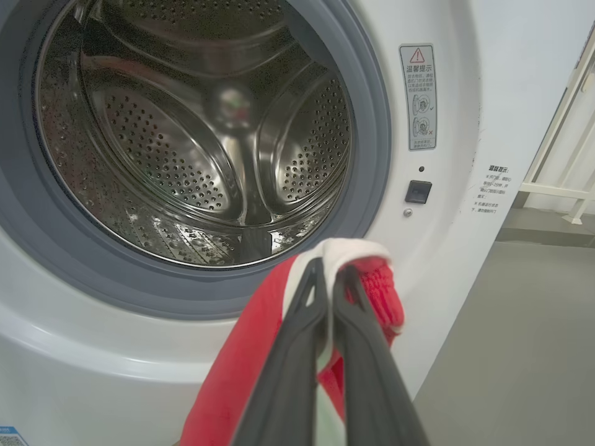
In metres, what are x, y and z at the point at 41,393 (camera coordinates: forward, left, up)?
(0.339, 0.272, -0.182)

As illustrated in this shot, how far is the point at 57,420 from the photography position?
36.5 centimetres

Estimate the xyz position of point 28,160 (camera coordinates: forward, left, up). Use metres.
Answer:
(0.269, 0.227, 0.053)

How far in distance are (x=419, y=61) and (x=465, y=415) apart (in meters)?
0.631

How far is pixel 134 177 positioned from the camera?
23.94 inches

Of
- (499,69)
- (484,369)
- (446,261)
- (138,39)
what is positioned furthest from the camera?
(484,369)

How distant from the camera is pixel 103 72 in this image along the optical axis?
0.520 meters

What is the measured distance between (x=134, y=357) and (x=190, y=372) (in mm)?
62

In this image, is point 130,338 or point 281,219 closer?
point 130,338

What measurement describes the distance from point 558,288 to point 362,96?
110.8cm

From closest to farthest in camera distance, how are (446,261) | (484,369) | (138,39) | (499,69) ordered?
1. (499,69)
2. (446,261)
3. (138,39)
4. (484,369)

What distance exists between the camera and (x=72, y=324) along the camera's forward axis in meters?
0.318

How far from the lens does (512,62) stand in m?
0.210

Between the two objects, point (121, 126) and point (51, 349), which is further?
point (121, 126)

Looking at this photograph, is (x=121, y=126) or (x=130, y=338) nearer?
(x=130, y=338)

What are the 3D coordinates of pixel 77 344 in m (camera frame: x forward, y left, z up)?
(0.328, 0.224, -0.124)

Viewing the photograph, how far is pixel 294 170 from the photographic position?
1.950 ft

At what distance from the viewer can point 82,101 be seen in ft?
1.721

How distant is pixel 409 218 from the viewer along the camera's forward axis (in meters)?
0.292

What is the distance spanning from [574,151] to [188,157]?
4.957 ft

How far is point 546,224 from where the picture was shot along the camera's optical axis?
1.248m

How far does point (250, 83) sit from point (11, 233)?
1.271ft

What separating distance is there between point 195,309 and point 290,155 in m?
0.345
